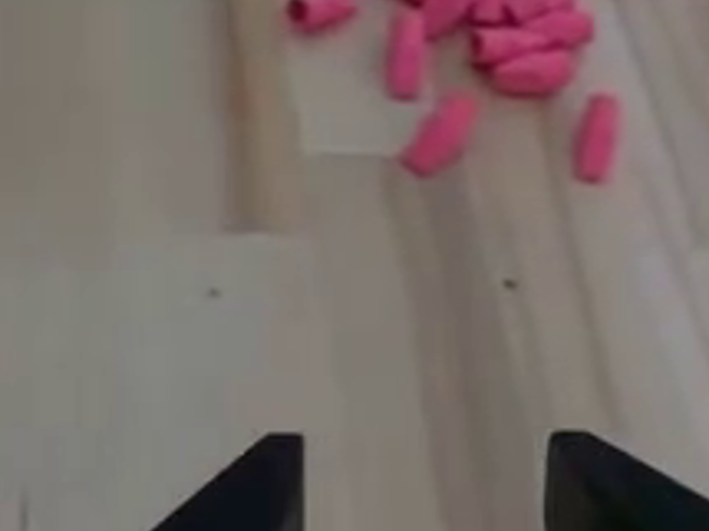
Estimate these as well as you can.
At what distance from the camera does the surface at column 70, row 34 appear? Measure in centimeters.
29.2 cm.

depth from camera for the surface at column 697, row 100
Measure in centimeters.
34.0 cm.

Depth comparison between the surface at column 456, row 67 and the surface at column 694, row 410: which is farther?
The surface at column 456, row 67.

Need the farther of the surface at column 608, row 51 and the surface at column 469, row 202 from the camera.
The surface at column 608, row 51.

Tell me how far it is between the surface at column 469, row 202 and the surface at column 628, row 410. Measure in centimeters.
7.0 cm.

